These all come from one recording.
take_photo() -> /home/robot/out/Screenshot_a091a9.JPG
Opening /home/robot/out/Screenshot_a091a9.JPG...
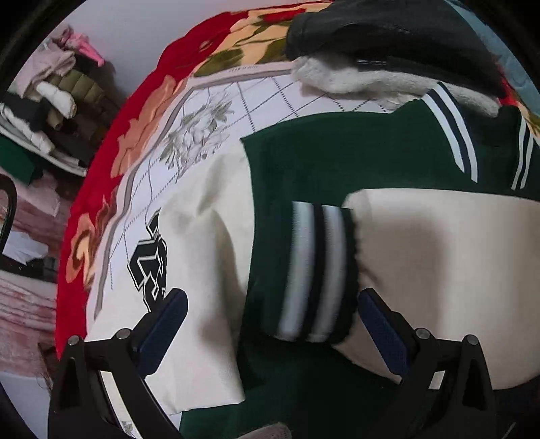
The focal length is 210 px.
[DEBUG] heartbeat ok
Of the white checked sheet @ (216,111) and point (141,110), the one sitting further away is point (141,110).
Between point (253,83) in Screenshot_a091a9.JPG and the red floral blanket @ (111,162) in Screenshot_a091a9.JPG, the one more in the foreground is point (253,83) in Screenshot_a091a9.JPG.
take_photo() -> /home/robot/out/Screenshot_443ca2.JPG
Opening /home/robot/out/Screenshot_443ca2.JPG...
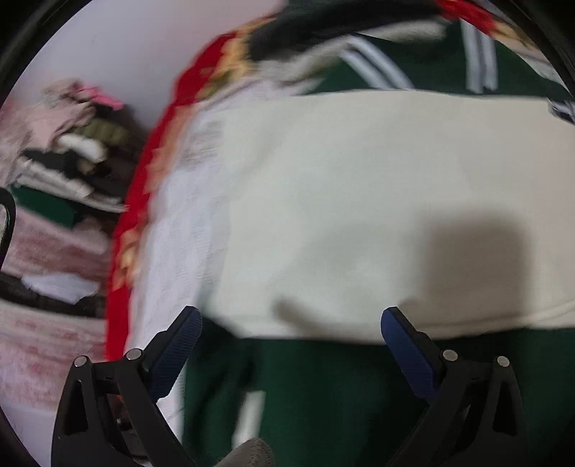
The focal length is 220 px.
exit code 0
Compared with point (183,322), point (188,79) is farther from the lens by 0.532 m.
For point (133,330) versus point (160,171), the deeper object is point (160,171).
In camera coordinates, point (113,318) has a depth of 0.457 m.
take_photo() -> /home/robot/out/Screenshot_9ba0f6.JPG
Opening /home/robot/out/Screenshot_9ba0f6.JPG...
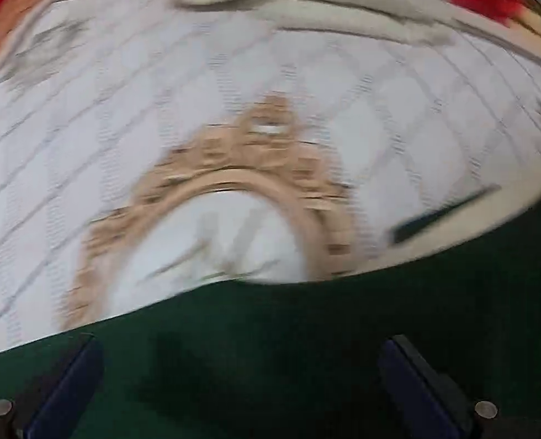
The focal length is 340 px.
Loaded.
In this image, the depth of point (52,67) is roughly 0.324 m.
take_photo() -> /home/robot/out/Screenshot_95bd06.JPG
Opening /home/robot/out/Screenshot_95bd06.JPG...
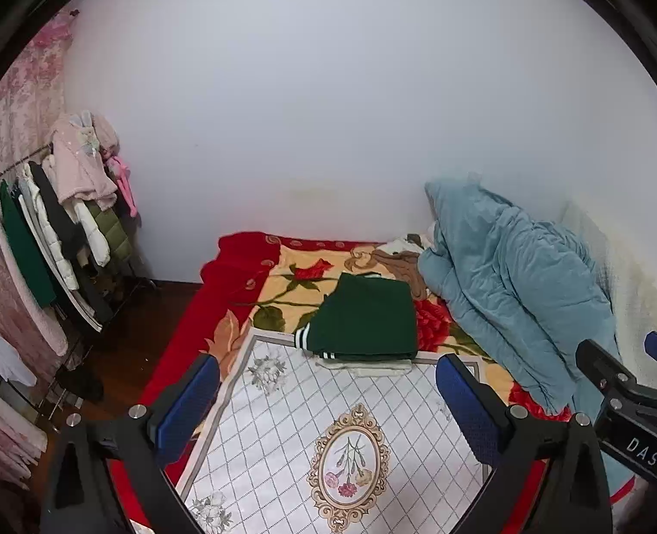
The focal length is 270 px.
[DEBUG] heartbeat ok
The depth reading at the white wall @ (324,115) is 1.062 m.
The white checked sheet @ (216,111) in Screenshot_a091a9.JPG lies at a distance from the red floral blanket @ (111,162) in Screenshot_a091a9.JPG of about 0.289 m.
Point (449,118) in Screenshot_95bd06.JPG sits 0.997 m from the camera.
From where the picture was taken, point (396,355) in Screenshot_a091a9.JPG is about 0.064 m away.
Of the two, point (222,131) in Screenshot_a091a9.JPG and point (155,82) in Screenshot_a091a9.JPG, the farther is point (155,82) in Screenshot_a091a9.JPG.
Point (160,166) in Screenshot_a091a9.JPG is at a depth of 0.292 m.
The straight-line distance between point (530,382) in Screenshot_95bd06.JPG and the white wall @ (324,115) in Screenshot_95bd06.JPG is 1.410 m.
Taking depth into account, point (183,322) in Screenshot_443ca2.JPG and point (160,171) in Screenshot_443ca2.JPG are 0.518 m apart.
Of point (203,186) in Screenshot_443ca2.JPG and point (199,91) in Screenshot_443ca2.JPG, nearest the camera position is point (203,186) in Screenshot_443ca2.JPG.
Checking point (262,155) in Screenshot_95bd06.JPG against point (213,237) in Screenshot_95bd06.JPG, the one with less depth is point (262,155) in Screenshot_95bd06.JPG.
